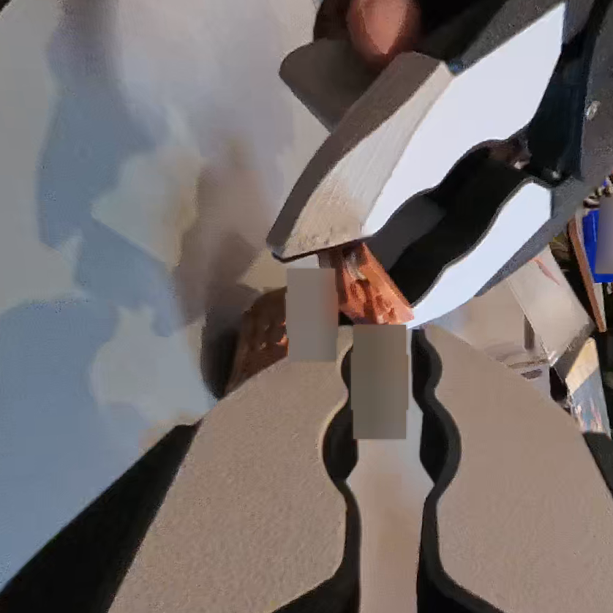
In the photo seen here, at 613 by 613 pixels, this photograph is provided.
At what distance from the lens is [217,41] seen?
284 mm

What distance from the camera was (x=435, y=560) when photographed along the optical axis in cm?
6.9

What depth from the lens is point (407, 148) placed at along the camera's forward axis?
0.136 metres

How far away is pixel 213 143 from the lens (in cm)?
26.4

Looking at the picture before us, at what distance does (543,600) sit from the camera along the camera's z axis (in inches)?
2.45

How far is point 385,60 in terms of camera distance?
0.504 feet

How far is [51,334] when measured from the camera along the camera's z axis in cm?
18.1

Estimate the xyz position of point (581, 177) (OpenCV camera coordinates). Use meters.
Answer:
(0.093, -0.042, 0.189)

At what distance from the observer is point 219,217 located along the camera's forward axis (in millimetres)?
257

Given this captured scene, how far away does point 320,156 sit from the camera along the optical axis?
140mm
